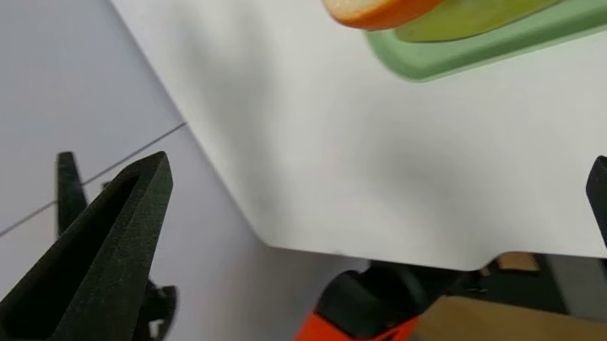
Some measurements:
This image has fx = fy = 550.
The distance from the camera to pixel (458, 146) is 369 millimetres.
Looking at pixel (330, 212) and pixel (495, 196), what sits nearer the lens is pixel (495, 196).
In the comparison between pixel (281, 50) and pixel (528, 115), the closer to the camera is pixel (528, 115).
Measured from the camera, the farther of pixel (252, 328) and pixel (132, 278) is pixel (252, 328).
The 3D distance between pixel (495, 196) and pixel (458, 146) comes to 42 millimetres.
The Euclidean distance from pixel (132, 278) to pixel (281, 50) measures 391 millimetres.
